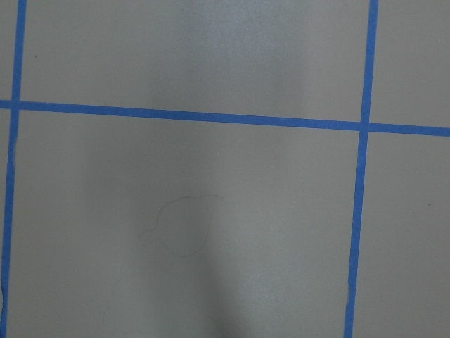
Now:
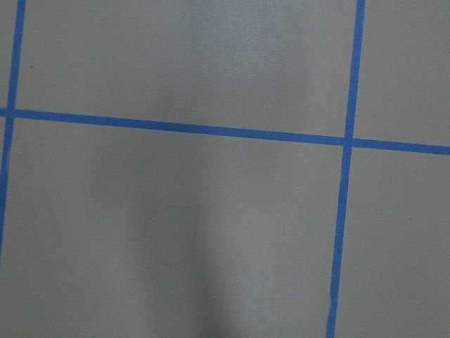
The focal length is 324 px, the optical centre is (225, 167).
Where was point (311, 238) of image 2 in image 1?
[328, 226]
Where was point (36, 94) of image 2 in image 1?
[41, 85]
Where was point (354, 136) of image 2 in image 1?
[371, 121]
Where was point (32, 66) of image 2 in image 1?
[36, 56]
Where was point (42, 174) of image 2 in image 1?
[50, 167]
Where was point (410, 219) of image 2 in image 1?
[429, 204]
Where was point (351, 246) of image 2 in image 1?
[369, 233]
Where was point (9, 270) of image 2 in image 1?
[20, 266]
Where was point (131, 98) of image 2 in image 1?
[139, 87]
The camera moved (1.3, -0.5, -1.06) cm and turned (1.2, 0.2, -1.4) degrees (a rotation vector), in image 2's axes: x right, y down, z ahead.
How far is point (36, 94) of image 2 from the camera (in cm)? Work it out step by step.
In image 1: (41, 85)
Lens distortion: small
Corrected for the turn = (41, 85) rotated by (-1.2, -0.2, 1.4) degrees = (42, 88)
Parallax in x = 42 - 36 = 6 px, too small to triangulate
Depth ≈ 38.4 cm
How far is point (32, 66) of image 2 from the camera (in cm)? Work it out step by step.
In image 1: (36, 56)
Lens distortion: small
Corrected for the turn = (36, 56) rotated by (-1.2, -0.2, 1.4) degrees = (38, 59)
Parallax in y = 59 - 66 = -7 px, too small to triangulate
Depth ≈ 38.4 cm
